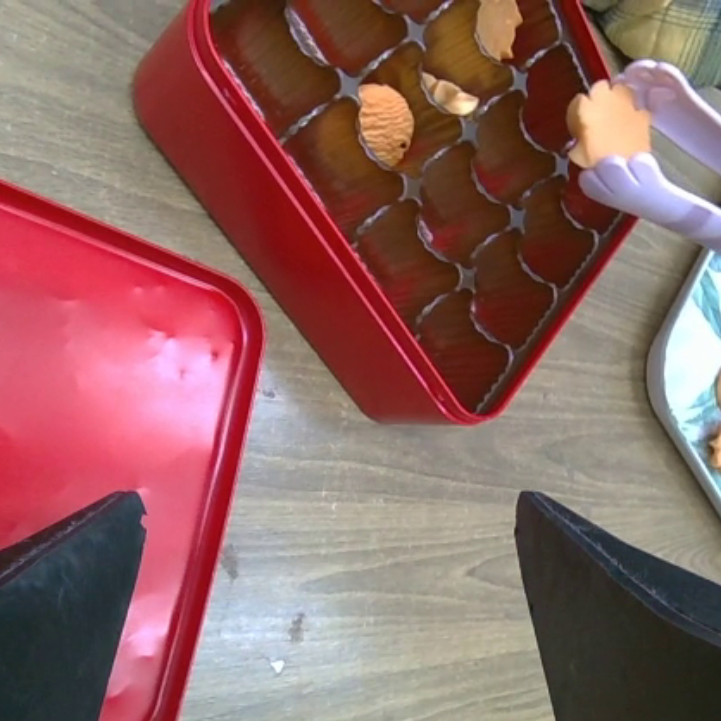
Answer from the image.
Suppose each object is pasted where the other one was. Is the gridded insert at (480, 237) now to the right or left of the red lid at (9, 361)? Left
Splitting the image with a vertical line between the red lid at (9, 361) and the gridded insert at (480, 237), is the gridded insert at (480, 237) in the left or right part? Right
